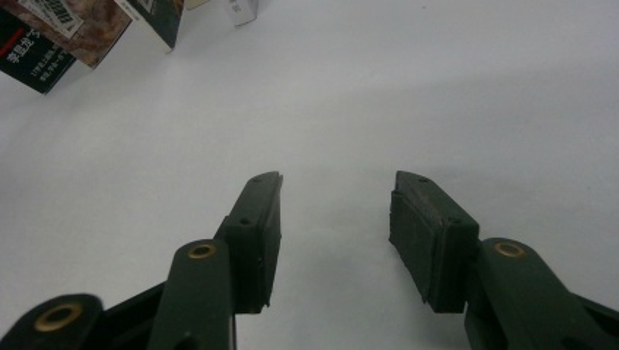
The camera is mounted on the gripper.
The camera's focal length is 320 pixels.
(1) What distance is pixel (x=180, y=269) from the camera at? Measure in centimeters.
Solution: Maybe 6.3 centimeters.
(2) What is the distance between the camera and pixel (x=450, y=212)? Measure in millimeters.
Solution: It's 70 millimeters away.
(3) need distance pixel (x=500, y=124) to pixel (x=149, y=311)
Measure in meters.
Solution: About 0.128 meters, straight-line.
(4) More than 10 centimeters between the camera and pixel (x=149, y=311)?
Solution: No.
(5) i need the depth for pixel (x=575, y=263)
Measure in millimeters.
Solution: Around 94 millimeters.
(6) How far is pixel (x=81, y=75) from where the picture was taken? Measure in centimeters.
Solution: Maybe 28.2 centimeters.
